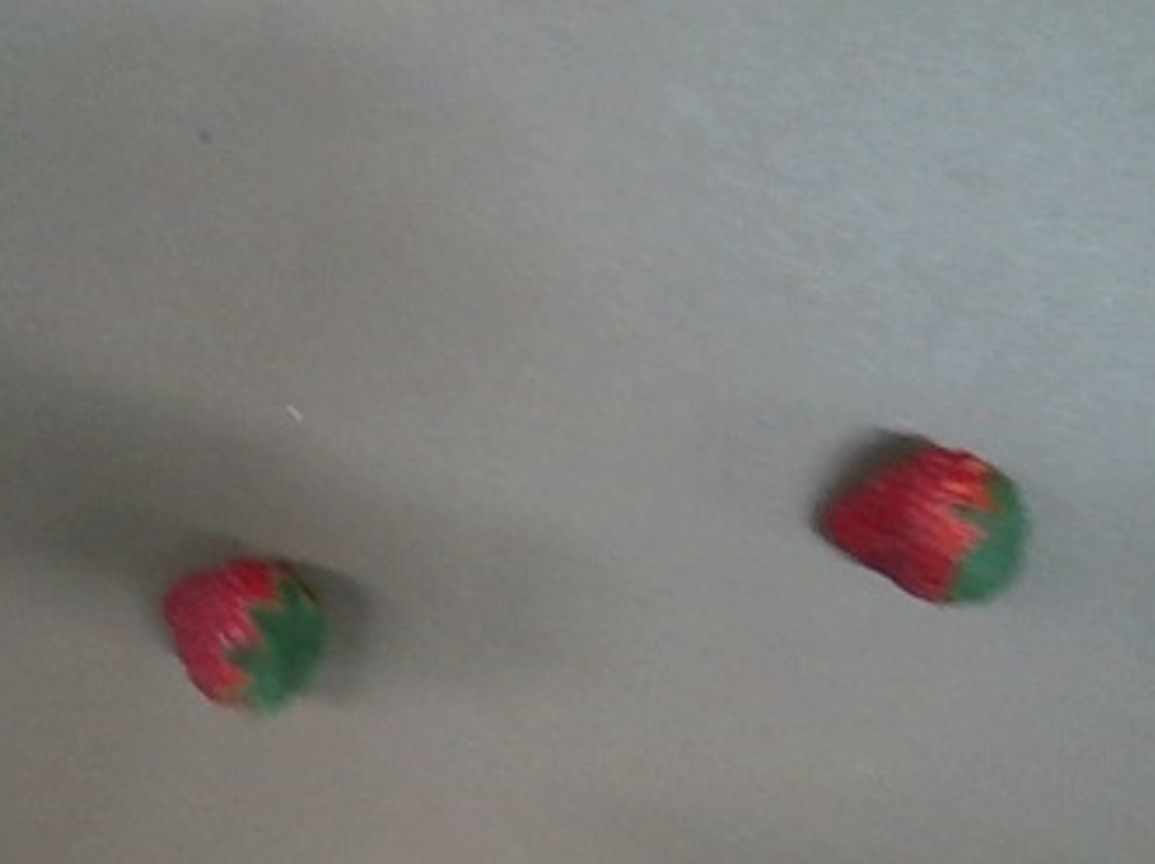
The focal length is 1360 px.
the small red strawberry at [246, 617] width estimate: 0.03 m.
